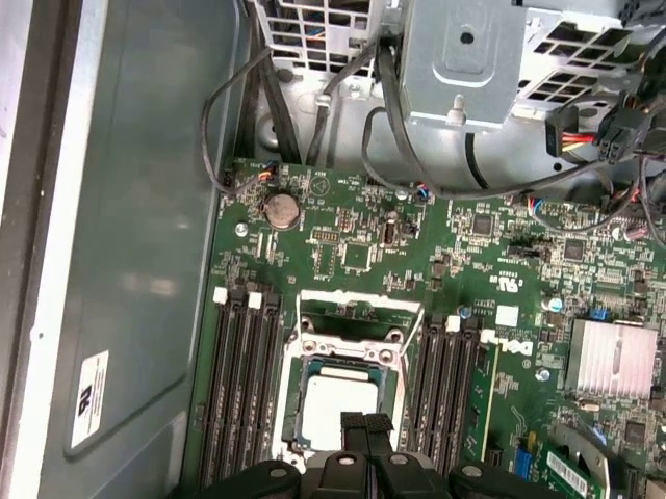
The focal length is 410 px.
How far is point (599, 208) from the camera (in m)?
0.252
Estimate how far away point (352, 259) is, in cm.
25.3
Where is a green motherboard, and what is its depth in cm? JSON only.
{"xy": [348, 259], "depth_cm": 25.3}
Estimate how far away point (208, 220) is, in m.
0.248
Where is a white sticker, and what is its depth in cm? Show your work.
Pixel: (94, 368)
Endpoints: (84, 439), (95, 356)
Size in pixels = √((95 − 84)² + (439 − 356)²) = 84 px
True size ≈ 3.0 cm
Distance from the camera = focal length × true size / size in pixels = 410 × 3.0 / 84 = 14.6 cm
